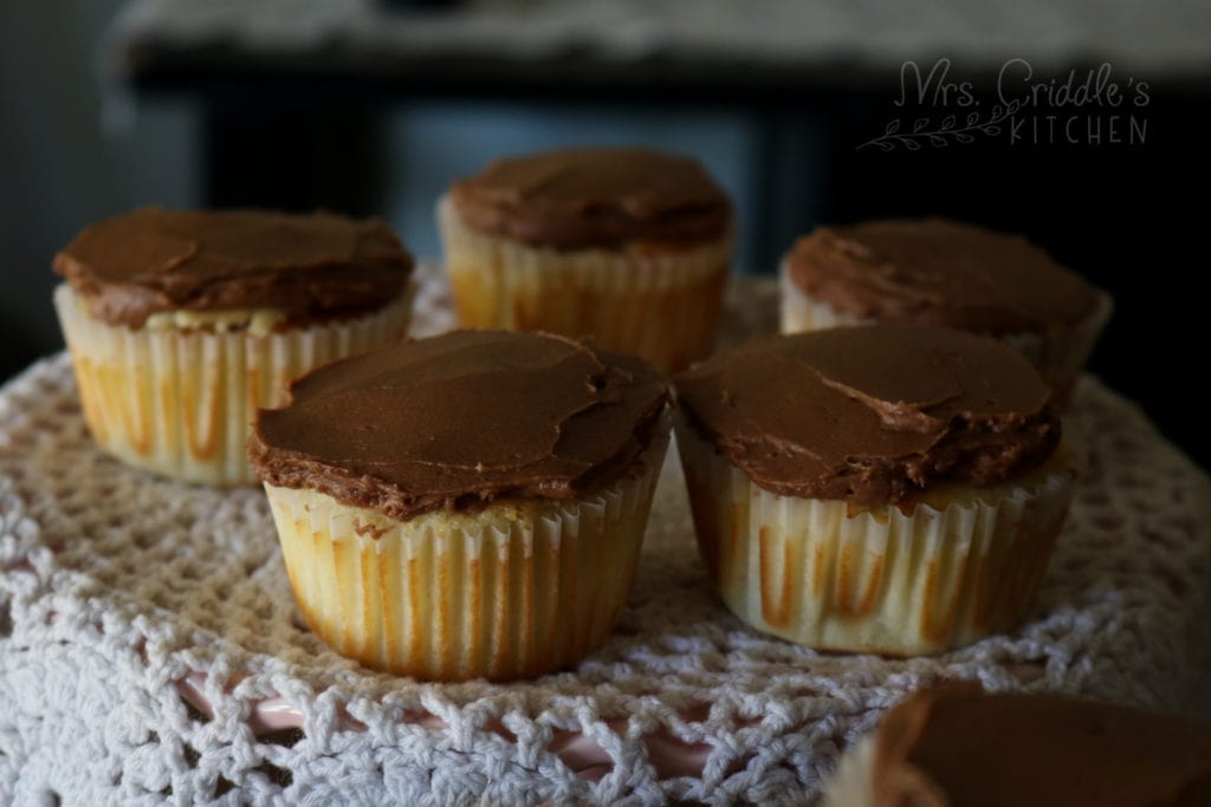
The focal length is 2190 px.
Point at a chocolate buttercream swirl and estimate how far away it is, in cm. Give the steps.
Position in the image: (459, 421)
Opposite edges: (248, 443), (666, 399)
Apparent size = sqrt((666 - 248)^2 + (443 - 399)^2) = 420 px
Physical size: about 7.1 cm
Depth = focal length * physical size / apparent size = 2190 * 7.1 / 420 = 37.0 cm
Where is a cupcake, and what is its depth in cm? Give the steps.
Position in the image: (466, 501)
Opposite edges: (282, 538), (662, 457)
Apparent size = sqrt((662 - 282)^2 + (538 - 457)^2) = 389 px
Physical size: about 6.6 cm
Depth = focal length * physical size / apparent size = 2190 * 6.6 / 389 = 37.2 cm
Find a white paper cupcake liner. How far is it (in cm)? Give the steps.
Position in the image: (468, 578)
Opposite edges: (295, 593), (636, 560)
Apparent size = sqrt((636 - 295)^2 + (593 - 560)^2) = 343 px
Physical size: about 5.8 cm
Depth = focal length * physical size / apparent size = 2190 * 5.8 / 343 = 37.0 cm
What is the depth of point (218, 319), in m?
0.431
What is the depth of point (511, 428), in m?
0.369
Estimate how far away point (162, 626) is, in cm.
36.5
